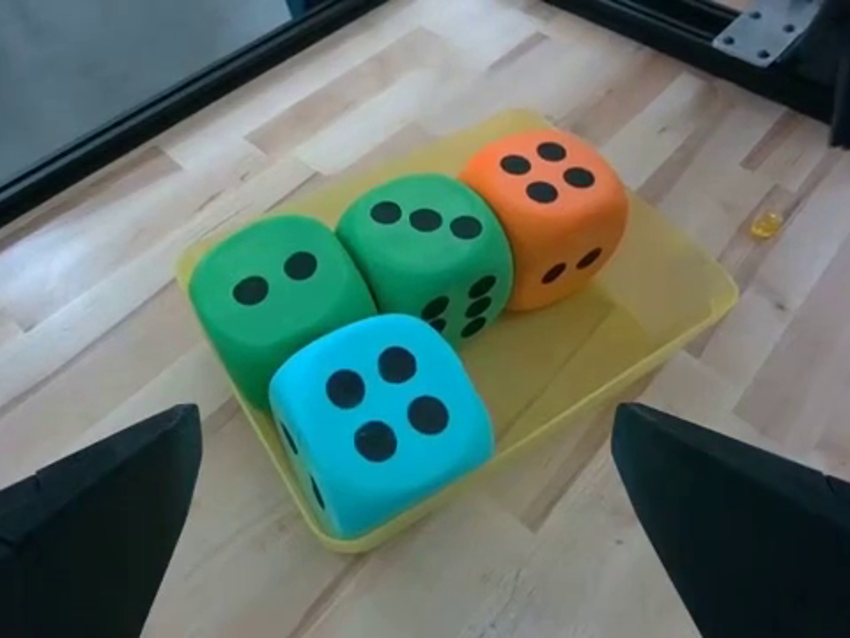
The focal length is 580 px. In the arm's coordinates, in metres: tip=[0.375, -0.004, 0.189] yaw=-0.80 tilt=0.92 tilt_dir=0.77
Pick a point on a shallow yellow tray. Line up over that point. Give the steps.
Shallow yellow tray: pixel (673, 305)
Where the gripper would land: (383, 587)
Error right in the picture: about 0.192 m
Error up in the picture: about 0.166 m
Picture right, in the arm's axes = (cos(yaw), sin(yaw)) = (cos(-0.80), sin(-0.80)) = (0.697, -0.717)
Picture up, in the arm's axes = (-sin(yaw), cos(yaw)) = (0.717, 0.697)
Move = error right * picture right + error up * picture up = 0.192 * (0.697, -0.717) + 0.166 * (0.717, 0.697) = (0.253, -0.022) m
Target = tip + move = (0.375, -0.004) + (0.253, -0.022) = (0.628, -0.026) m
Length of the move = sqrt(0.253^2 + (-0.022)^2) = 0.254 m
Lined up already (within 0.02 m)? 0.254 >= 0.02, so no
